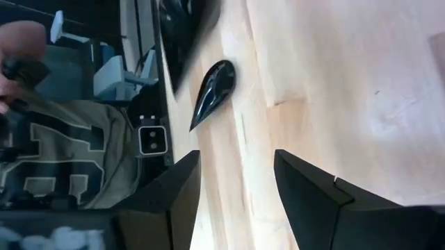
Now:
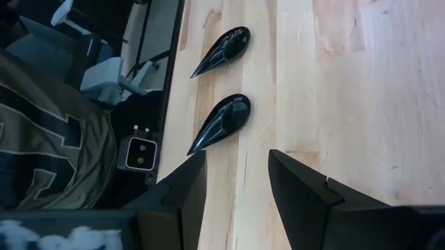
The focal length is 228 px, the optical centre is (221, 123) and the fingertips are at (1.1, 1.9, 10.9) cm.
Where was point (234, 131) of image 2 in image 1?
[226, 97]
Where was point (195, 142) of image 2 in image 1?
[194, 116]
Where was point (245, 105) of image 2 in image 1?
[230, 70]
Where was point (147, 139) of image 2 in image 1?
[155, 125]
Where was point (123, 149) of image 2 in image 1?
[135, 140]
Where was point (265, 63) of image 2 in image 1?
[240, 24]
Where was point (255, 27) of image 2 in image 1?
out of view
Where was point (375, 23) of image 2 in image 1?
out of view
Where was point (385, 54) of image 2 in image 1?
out of view
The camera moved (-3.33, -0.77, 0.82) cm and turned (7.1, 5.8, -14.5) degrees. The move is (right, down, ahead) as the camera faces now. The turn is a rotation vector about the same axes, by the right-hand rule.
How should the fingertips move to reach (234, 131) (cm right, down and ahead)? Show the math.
Same point in image 1: (226, 97)
Lens distortion: small
With the camera's turn undone = (226, 97) rotated by (-7.1, -5.8, 14.5) degrees = (206, 124)
Disparity in x = 206 - 234 = -28 px
Pixels from centre = 206 - 221 = -15 px
Depth = (focal length * move right - pixels from centre * move ahead) / disparity = (228 * (-3.33) - (-15) * 0.82) / (-28) = (-759.24 - (-12.3)) / (-28) = -746.94 / (-28) = 26.7 cm
Right of the camera = (x - centre x) * depth / focal length = (234 - 221) * 26.7 / 228 = 1.5 cm
Down from the camera = (y - centre y) * depth / focal length = (131 - 123) * 26.7 / 228 = 0.9 cm
From the fingertips = (right, down, depth) - fingertips = (1.5, 0.9, 26.7) - (1.1, 1.9, 10.9) = (0.4, -1.0, 15.8) cm
Between the fingers? no
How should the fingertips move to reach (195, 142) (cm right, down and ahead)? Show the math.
Same point in image 1: (194, 116)
Lens distortion: small
With the camera's turn undone = (194, 116) rotated by (-7.1, -5.8, 14.5) degrees = (169, 135)
Disparity in x = 169 - 195 = -26 px
Pixels from centre = 169 - 221 = -52 px
Depth = (focal length * move right - pixels from centre * move ahead) / disparity = (228 * (-3.33) - (-52) * 0.82) / (-26) = (-759.24 - (-42.64)) / (-26) = -716.6 / (-26) = 27.6 cm
Right of the camera = (x - centre x) * depth / focal length = (195 - 221) * 27.6 / 228 = -3.1 cm
Down from the camera = (y - centre y) * depth / focal length = (142 - 123) * 27.6 / 228 = 2.3 cm
From the fingertips = (right, down, depth) - fingertips = (-3.1, 2.3, 27.6) - (1.1, 1.9, 10.9) = (-4.2, 0.4, 16.7) cm
Between the fingers? no
